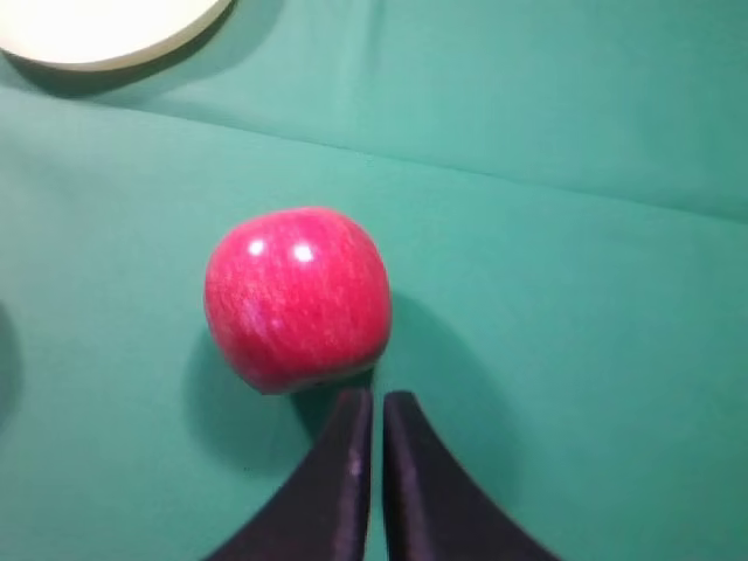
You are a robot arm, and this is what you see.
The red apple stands 82 mm high.
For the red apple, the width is 74 mm.
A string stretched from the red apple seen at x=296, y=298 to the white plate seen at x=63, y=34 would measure 262 mm.
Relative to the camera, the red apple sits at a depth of 212 mm.
